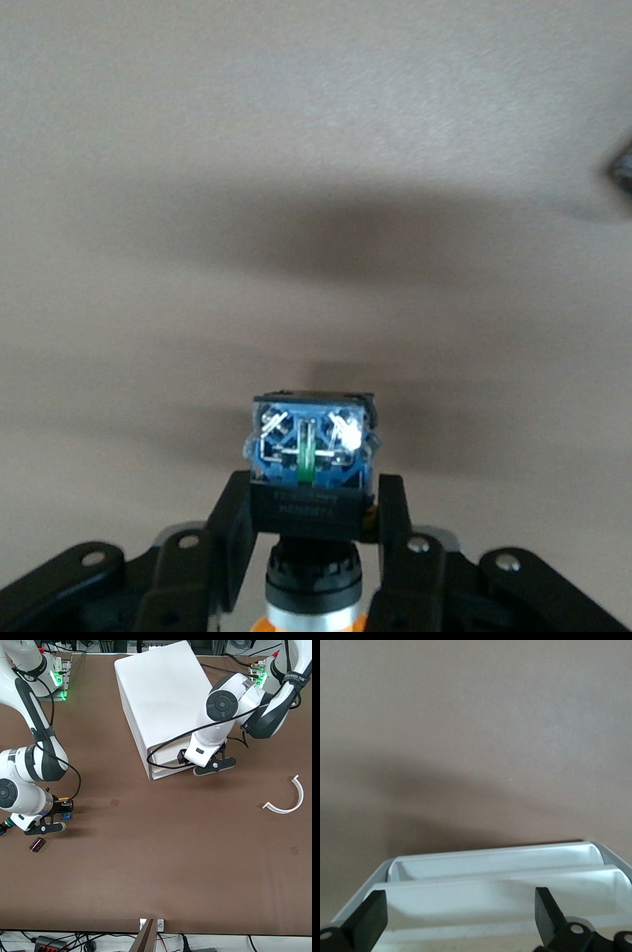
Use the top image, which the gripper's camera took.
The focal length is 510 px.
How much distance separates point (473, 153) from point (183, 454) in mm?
166

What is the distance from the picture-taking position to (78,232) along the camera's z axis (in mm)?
200

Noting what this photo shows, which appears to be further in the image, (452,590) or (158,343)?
(158,343)

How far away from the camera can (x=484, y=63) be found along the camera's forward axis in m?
0.16

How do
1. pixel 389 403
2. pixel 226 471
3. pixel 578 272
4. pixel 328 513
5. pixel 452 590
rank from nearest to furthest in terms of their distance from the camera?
pixel 452 590, pixel 328 513, pixel 578 272, pixel 389 403, pixel 226 471

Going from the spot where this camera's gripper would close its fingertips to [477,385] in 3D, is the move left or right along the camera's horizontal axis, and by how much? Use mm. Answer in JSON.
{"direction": "right", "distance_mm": 60}

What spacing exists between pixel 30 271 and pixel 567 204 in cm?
20.3

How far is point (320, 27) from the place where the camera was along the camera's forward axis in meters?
0.17

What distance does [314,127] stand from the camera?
17.5 centimetres

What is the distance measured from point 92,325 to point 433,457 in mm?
147

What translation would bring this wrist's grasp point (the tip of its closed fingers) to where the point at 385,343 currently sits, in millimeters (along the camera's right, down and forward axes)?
(25, -50, 28)

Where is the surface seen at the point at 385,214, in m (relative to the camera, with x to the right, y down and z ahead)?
(0.025, -0.036, 0.179)

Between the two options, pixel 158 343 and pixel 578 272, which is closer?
pixel 578 272

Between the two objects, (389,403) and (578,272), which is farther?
(389,403)

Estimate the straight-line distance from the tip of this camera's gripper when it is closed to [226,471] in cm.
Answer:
6.8

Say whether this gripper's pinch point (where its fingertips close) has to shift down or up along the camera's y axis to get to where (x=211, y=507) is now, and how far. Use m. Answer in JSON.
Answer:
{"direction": "down", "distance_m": 0.023}

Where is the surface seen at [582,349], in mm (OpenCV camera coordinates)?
(98, 12, 180)

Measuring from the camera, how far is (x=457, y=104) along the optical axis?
6.51 inches

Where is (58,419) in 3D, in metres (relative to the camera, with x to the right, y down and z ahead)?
(-0.110, 0.044, 0.225)

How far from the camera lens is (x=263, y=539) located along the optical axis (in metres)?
0.23

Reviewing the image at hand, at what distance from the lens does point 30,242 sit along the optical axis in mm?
205

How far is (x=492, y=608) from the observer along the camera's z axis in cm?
10.0

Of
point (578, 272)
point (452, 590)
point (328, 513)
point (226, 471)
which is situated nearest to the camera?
point (452, 590)

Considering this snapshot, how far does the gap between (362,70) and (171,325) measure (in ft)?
0.39

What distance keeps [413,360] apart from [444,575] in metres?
0.10

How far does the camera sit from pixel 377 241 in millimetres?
182

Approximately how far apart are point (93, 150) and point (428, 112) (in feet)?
0.40
